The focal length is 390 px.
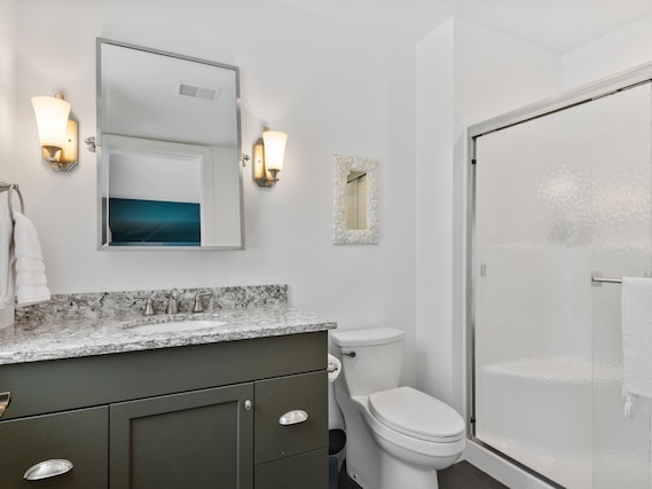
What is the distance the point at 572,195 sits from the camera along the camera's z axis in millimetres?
1805

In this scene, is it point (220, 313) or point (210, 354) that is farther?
point (220, 313)

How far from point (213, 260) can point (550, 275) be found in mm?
1653

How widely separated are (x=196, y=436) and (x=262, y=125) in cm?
146

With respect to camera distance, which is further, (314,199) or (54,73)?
(314,199)

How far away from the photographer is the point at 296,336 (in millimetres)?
1496

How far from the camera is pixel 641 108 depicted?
156cm

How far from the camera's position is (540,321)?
6.40 feet

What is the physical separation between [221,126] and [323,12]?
3.02 feet

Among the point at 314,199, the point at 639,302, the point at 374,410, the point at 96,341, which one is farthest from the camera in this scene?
the point at 314,199

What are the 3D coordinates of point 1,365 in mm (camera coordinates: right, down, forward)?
(-920, 345, 1091)

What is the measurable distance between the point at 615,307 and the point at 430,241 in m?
0.97

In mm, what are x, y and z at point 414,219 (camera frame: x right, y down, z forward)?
(561, -160, 2464)

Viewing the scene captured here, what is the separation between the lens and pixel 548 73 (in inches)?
102

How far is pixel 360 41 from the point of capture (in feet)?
7.53

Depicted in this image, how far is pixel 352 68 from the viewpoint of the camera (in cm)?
226

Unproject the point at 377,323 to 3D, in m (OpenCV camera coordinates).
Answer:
(0.31, 0.47, 2.31)

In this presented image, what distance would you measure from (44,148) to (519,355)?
2386 millimetres

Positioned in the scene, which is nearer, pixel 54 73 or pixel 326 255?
pixel 54 73

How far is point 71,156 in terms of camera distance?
1.58 metres

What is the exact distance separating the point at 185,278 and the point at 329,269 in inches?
30.4

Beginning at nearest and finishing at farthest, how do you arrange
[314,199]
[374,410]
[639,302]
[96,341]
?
[96,341] < [639,302] < [374,410] < [314,199]

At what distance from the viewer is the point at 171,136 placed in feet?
5.79
